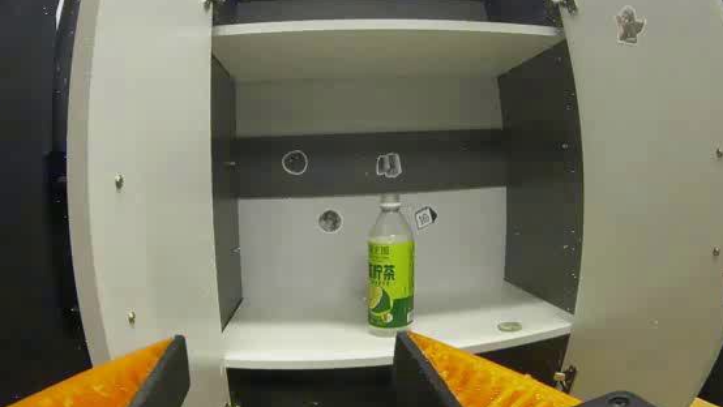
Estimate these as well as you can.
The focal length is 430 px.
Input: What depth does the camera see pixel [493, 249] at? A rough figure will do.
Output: approximately 78 centimetres
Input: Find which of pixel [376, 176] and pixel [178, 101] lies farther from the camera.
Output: pixel [376, 176]
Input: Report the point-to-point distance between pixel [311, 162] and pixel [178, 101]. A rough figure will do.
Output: approximately 40 centimetres
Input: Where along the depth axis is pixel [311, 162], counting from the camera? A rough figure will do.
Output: approximately 71 centimetres
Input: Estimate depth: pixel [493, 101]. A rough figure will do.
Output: approximately 75 centimetres
